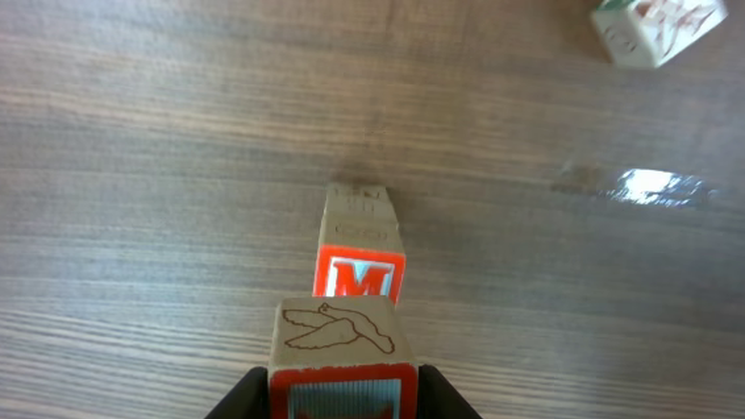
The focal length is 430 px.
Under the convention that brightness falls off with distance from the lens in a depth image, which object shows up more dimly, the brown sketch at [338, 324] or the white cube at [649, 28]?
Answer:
the white cube
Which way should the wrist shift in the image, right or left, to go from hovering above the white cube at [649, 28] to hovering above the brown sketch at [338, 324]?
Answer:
left
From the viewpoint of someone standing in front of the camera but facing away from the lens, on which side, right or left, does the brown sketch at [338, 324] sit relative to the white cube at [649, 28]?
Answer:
left
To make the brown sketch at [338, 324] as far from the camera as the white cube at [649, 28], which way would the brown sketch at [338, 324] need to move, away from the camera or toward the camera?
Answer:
away from the camera
